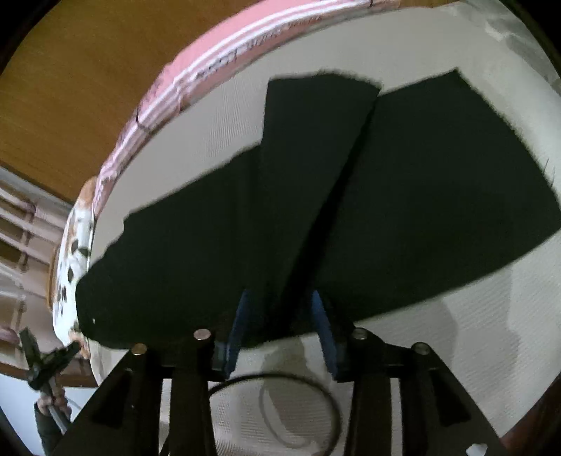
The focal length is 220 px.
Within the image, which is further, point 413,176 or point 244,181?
point 244,181

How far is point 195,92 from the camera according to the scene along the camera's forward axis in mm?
359

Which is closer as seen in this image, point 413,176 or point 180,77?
point 413,176

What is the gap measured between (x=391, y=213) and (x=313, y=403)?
0.553 feet

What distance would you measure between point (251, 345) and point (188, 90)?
46.9cm

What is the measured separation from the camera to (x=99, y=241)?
0.491 meters

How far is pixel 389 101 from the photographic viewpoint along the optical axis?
0.170 m

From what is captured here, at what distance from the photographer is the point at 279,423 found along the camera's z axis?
0.148 metres

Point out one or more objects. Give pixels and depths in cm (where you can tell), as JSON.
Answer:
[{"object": "pants", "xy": [210, 246], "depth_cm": 22.0}, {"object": "sheet", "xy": [456, 351]}, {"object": "black cable", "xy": [280, 375]}]

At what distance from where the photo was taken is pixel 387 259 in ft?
0.470

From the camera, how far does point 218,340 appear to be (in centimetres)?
7.9

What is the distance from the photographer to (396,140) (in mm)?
159

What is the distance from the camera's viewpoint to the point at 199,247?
0.227 meters

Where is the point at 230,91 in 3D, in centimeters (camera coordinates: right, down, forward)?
(-8.7, -26.6, 32.2)

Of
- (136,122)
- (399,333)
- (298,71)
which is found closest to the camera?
(399,333)

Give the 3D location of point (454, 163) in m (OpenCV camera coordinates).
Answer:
(0.148, -0.063, 0.130)

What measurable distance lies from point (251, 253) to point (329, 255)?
0.230ft

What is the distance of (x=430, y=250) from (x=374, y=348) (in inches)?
3.96
